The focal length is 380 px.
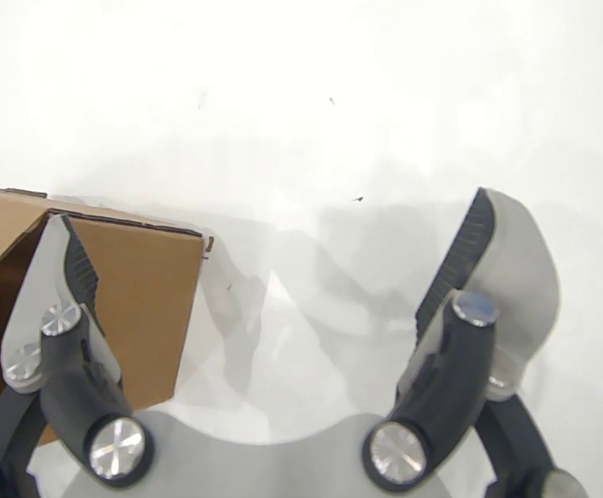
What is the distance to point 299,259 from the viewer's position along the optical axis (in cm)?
16.7

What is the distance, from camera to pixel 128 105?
222 millimetres

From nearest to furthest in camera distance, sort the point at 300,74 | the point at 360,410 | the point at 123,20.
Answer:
1. the point at 360,410
2. the point at 300,74
3. the point at 123,20

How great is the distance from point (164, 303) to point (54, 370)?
0.099 m

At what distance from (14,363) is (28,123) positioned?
0.916 ft

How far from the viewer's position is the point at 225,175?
7.35 inches

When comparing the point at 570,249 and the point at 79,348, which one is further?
the point at 570,249

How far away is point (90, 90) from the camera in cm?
24.1

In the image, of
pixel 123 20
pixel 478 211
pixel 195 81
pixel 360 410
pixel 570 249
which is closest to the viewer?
pixel 478 211

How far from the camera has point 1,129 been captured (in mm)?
287

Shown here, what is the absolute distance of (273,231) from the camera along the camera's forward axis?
17.3 cm

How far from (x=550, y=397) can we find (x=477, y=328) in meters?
0.068

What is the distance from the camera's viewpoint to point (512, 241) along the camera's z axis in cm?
9.1

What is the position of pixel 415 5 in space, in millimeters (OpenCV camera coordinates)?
(51, -104, 157)

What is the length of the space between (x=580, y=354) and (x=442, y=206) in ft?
0.195

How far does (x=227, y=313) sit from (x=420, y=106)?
0.121 m

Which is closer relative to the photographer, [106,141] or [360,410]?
[360,410]

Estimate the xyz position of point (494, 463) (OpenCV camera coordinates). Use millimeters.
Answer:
(39, 43, 88)

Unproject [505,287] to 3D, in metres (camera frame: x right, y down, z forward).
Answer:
(0.044, 0.008, 0.090)

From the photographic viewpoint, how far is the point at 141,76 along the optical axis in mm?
221

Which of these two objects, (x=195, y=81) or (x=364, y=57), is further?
(x=195, y=81)

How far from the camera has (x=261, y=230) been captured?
0.576 feet

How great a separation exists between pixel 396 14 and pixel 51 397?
182mm
